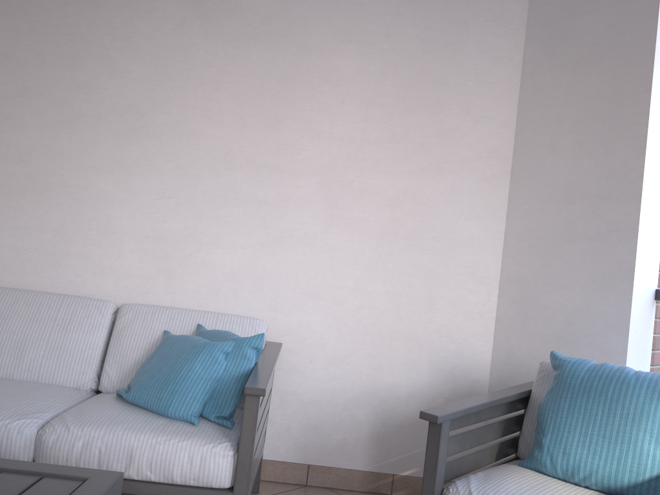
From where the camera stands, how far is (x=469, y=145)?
2767 mm

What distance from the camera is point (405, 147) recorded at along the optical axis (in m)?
2.76

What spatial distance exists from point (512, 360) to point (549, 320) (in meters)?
0.26

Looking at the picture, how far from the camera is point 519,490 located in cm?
173

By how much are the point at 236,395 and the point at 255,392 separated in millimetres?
278

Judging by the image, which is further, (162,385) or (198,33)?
(198,33)

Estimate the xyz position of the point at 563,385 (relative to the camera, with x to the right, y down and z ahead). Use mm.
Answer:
(803, 473, 1964)

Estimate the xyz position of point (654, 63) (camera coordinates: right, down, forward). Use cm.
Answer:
(135, -77, 238)

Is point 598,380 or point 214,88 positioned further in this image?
point 214,88

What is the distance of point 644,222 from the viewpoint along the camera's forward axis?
2.40 meters

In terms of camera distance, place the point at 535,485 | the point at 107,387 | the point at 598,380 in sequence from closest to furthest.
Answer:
the point at 535,485, the point at 598,380, the point at 107,387

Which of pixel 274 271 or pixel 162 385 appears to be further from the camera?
pixel 274 271

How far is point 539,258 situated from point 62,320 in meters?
2.12

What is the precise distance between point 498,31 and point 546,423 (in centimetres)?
186

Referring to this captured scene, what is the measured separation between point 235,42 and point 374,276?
1.31m

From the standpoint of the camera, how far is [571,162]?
2568 mm

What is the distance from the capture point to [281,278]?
2715mm

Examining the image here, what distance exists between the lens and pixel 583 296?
2.46 meters

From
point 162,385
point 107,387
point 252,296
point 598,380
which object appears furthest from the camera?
point 252,296

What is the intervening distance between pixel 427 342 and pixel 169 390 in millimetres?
1232

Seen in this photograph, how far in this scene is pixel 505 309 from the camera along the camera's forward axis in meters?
2.70

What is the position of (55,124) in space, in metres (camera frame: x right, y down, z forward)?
(-1.31, -0.59, 2.72)

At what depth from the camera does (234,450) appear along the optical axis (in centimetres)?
191
